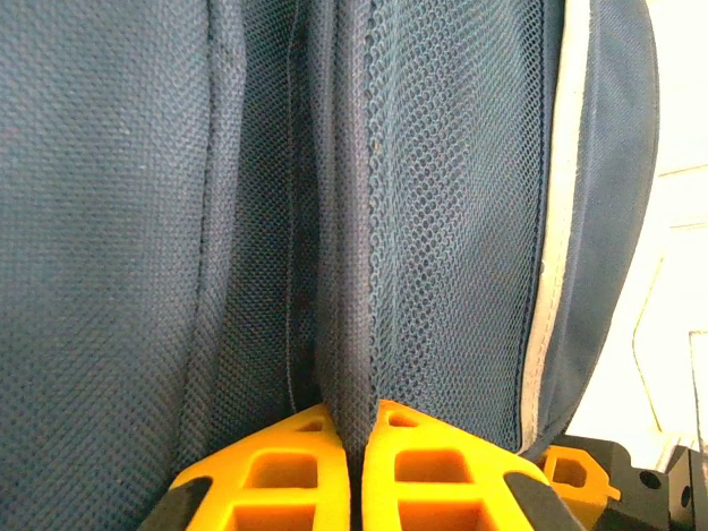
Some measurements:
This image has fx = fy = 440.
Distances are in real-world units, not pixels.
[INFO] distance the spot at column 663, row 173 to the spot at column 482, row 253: 62.1cm
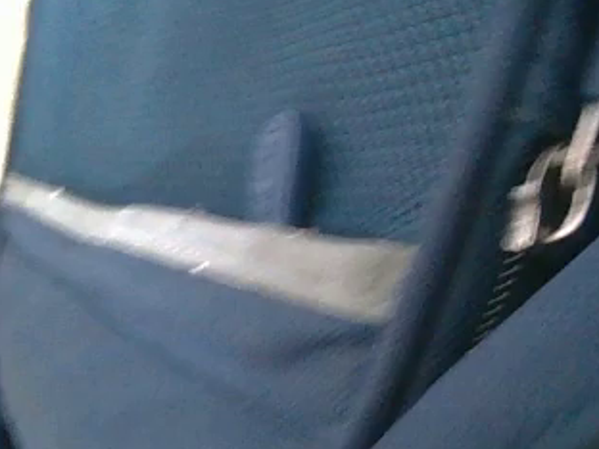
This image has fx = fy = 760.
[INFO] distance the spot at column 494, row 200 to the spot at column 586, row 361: 3.4cm
